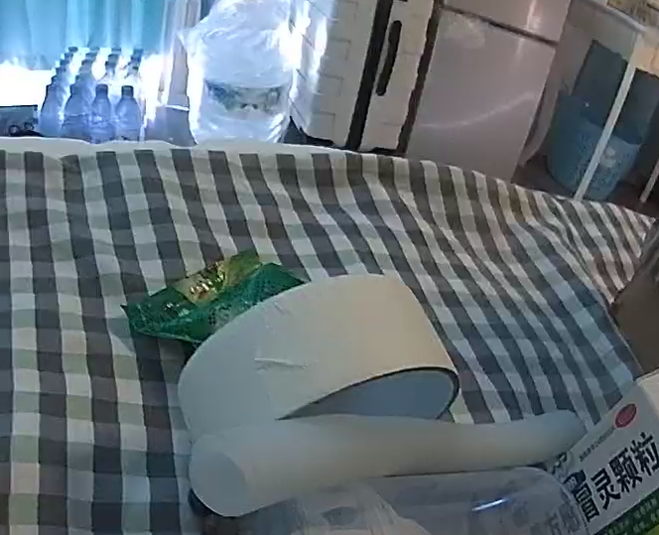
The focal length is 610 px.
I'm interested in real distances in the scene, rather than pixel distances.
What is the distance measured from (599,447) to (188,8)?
1.846 metres

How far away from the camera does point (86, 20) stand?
171.9 cm

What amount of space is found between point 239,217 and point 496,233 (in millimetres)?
154

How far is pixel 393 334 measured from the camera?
0.156 metres

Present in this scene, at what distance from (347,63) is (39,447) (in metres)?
1.495

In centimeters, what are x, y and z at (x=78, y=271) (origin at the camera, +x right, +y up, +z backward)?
(-10.2, 0.0, -23.7)

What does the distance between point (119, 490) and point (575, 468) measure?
0.473 feet

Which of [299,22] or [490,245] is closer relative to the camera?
[490,245]

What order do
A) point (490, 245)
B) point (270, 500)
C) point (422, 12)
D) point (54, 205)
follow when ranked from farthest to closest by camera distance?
point (422, 12), point (490, 245), point (54, 205), point (270, 500)

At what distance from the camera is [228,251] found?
10.56 inches

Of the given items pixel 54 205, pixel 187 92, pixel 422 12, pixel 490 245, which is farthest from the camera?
pixel 187 92

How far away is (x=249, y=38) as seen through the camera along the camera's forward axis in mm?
1469

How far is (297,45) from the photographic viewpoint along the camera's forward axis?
5.129ft

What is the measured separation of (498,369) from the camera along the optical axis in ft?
0.866

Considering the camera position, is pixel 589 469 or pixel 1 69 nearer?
pixel 589 469

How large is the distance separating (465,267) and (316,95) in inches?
53.20

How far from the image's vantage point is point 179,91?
66.64 inches

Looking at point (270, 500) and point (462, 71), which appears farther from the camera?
point (462, 71)

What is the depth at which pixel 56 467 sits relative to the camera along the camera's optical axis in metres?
0.171

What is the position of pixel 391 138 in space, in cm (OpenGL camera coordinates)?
(19.0, 36.5, -172.0)

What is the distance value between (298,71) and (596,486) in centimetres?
159.5

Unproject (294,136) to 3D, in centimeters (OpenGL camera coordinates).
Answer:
(-8.4, 37.0, -172.2)

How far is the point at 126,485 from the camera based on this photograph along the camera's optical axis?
0.586 ft
